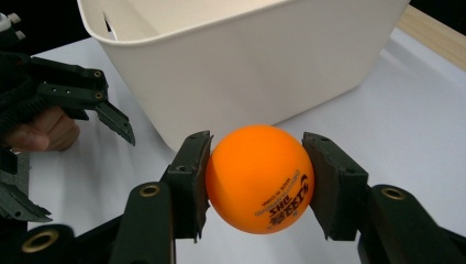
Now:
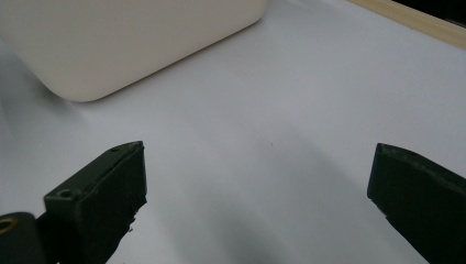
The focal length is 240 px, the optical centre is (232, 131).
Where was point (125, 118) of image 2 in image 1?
hidden
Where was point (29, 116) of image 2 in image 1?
[144, 156]
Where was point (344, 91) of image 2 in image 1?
[438, 194]
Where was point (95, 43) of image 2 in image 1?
[211, 121]
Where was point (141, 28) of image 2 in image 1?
[250, 108]
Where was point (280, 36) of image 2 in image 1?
[375, 108]
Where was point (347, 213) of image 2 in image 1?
out of view
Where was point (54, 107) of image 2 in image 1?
[163, 151]
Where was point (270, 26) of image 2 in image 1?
[365, 94]
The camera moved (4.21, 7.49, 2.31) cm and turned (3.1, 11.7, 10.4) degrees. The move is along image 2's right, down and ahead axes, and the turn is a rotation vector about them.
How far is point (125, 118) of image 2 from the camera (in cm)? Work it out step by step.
Same point in image 1: hidden, so can't triangulate
Depth by eye ≈ 20.7 cm
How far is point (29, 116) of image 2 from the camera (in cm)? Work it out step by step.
Same point in image 1: (144, 156)
Lens distortion: small
Without the rotation = (144, 156) rotated by (-3.1, -11.7, -10.4) degrees = (90, 195)
Disparity in y = 195 - 116 = 79 px
Pixels from centre = 195 - 131 = 64 px
Depth = (focal length * move down - pixels from centre * move ahead) / disparity = (240 * 7.49 - 64 * 2.31) / 79 = (1797.6 - 147.84) / 79 = 1649.76 / 79 = 20.9 cm
